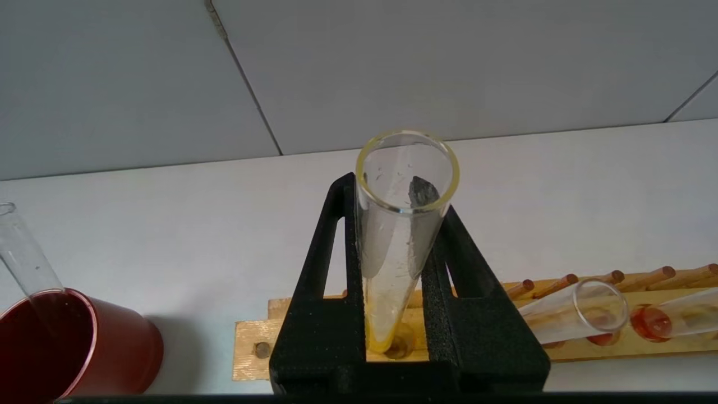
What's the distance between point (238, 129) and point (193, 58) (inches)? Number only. 3.5
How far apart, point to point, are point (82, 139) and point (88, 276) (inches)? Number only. 5.3
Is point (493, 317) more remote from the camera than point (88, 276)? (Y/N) N
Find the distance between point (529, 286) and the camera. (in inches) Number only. 9.5
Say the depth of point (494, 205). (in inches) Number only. 13.8
